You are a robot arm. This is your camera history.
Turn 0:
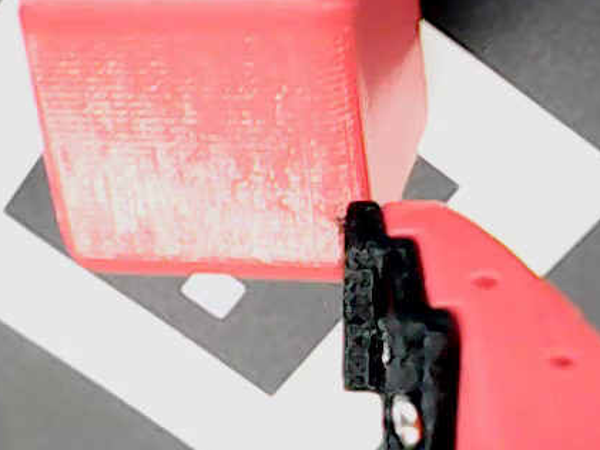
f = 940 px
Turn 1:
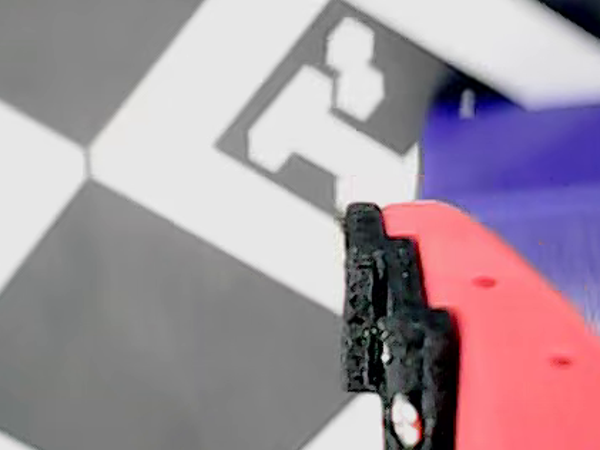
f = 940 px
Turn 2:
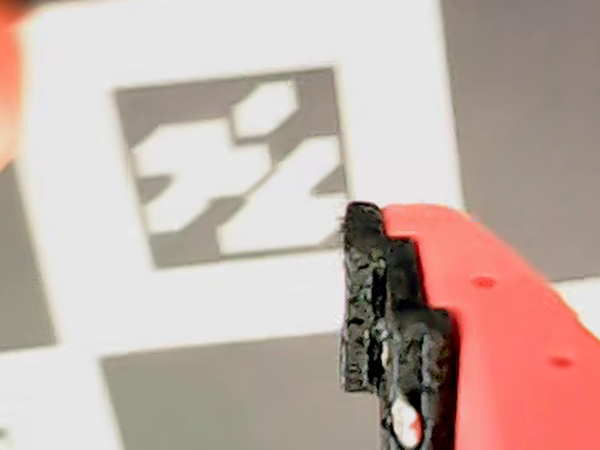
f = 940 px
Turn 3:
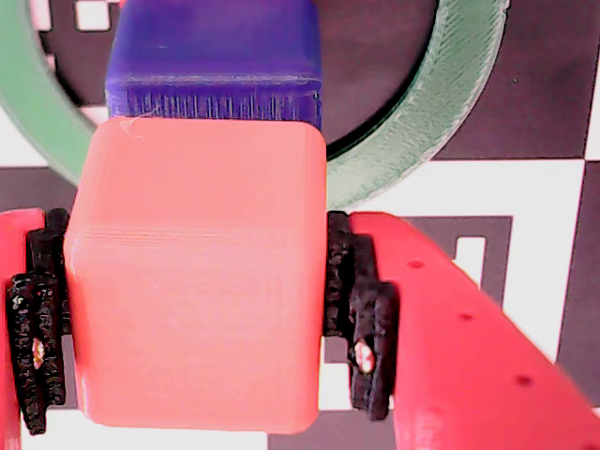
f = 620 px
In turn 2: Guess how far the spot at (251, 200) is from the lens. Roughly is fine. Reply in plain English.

The distance from the camera to the spot at (251, 200) is 25 cm.

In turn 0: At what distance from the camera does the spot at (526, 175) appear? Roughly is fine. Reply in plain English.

Measured from the camera, the spot at (526, 175) is 10 cm away.

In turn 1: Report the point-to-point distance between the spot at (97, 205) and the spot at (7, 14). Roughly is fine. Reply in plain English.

The 3D distance between the spot at (97, 205) and the spot at (7, 14) comes to 4 cm.

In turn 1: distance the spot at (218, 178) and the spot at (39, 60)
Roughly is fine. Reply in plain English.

The distance of the spot at (218, 178) from the spot at (39, 60) is about 4 cm.

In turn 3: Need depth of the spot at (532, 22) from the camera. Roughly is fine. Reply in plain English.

The depth of the spot at (532, 22) is 12 cm.

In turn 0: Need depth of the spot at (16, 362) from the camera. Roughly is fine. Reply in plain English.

The z-distance from the camera to the spot at (16, 362) is 12 cm.

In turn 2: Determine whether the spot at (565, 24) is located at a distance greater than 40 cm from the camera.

no

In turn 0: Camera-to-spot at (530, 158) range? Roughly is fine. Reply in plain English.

From where the picture was taken, the spot at (530, 158) is about 10 cm away.

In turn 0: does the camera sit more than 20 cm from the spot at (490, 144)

no

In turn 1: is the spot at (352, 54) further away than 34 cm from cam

no

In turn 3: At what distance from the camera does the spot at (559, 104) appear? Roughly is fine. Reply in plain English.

Seen from the camera, the spot at (559, 104) lies at a depth of 13 cm.

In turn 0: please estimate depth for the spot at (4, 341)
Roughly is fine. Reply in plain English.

Looking through the camera, the spot at (4, 341) is about 12 cm away.

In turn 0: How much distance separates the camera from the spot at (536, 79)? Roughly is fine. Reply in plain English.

Relative to the camera, the spot at (536, 79) sits at a depth of 10 cm.

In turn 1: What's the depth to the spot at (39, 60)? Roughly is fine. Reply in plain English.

Judging by eye, the spot at (39, 60) is 16 cm from the camera.

